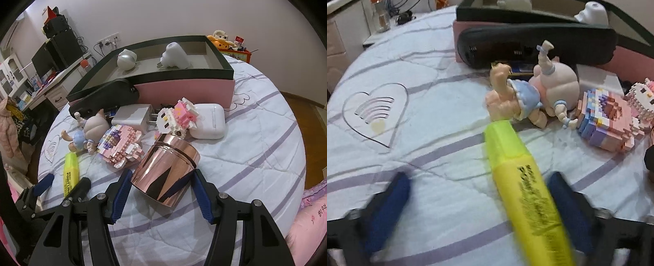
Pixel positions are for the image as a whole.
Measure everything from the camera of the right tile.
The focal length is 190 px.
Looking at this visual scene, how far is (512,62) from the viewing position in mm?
158

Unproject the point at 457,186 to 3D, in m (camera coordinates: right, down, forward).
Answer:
(-0.019, 0.030, 0.105)

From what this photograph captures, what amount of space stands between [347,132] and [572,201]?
158mm

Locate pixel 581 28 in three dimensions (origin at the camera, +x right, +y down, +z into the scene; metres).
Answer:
(0.078, -0.085, 0.129)

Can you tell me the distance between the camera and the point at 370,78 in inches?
6.23

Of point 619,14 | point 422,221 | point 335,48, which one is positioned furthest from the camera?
point 335,48

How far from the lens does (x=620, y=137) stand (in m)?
0.114

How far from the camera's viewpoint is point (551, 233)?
0.261 feet

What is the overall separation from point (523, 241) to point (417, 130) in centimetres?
9.7

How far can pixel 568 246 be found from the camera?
2.98 inches

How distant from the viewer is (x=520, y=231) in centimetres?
8.5

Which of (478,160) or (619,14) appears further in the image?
(619,14)

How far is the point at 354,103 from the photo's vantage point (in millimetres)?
137

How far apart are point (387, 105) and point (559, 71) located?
13.6cm

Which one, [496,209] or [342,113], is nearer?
[496,209]

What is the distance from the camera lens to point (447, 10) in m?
0.286

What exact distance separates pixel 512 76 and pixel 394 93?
4.02 inches
